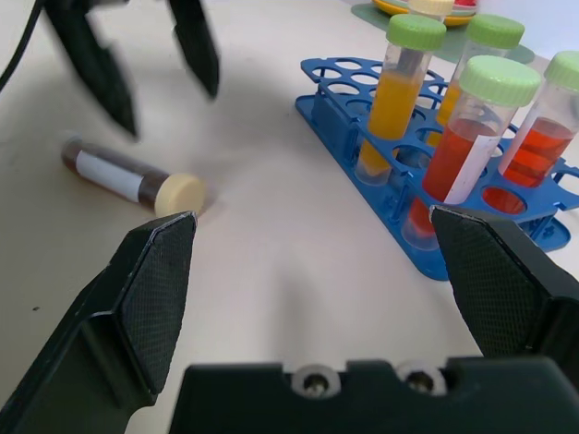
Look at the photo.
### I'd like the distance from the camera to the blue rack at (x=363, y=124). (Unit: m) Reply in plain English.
The camera is separated from the blue rack at (x=363, y=124) by 0.260 m.

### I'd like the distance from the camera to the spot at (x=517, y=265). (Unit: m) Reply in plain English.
The camera is separated from the spot at (x=517, y=265) by 0.067 m.

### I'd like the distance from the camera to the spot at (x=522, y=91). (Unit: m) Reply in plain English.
The camera is separated from the spot at (x=522, y=91) by 0.159 m.

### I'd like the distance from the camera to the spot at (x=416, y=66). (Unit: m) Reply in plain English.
The camera is separated from the spot at (x=416, y=66) by 0.216 m.

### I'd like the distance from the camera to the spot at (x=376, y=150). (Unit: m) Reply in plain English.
The camera is separated from the spot at (x=376, y=150) by 0.253 m.

